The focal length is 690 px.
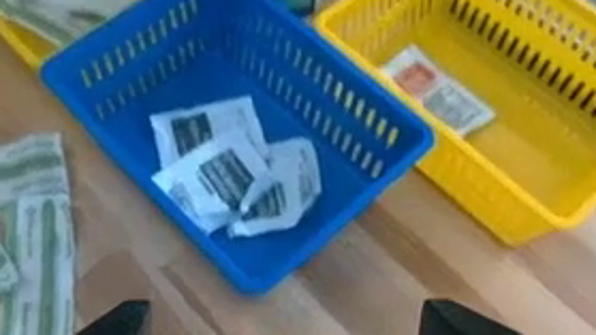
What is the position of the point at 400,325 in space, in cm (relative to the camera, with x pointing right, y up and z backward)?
(4.7, -7.5, -32.7)

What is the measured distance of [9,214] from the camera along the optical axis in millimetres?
339

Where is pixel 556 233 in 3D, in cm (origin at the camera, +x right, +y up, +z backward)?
(12.8, -3.4, -35.8)

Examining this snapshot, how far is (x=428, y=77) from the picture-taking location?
0.398 metres

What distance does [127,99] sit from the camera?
1.218 feet

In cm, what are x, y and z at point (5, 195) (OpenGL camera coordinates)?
(-15.1, -1.4, -34.3)

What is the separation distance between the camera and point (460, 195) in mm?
350

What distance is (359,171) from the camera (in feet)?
1.186

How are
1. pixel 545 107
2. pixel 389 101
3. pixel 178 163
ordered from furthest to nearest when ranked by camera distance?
pixel 545 107 → pixel 178 163 → pixel 389 101

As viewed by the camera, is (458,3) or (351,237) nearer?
(351,237)

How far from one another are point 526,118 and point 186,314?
0.694 feet

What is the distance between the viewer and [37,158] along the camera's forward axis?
0.351 metres

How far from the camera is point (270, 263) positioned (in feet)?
1.091

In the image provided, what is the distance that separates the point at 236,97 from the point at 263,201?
69 mm

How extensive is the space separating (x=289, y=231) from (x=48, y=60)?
14.2cm

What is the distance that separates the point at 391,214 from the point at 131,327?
0.909 ft

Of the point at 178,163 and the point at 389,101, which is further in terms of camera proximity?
the point at 178,163

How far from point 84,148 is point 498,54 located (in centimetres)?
23.7

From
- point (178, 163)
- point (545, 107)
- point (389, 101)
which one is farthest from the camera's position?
point (545, 107)

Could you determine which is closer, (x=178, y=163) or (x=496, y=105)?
(x=178, y=163)

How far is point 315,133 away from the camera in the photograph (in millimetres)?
373

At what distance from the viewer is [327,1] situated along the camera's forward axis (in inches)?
15.78

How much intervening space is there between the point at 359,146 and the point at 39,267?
0.170m
